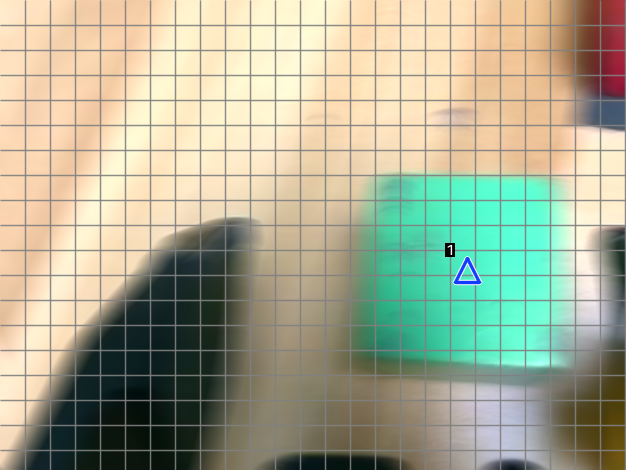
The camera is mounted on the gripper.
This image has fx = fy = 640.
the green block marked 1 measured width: 4 centimeters.
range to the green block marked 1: 13 centimeters.
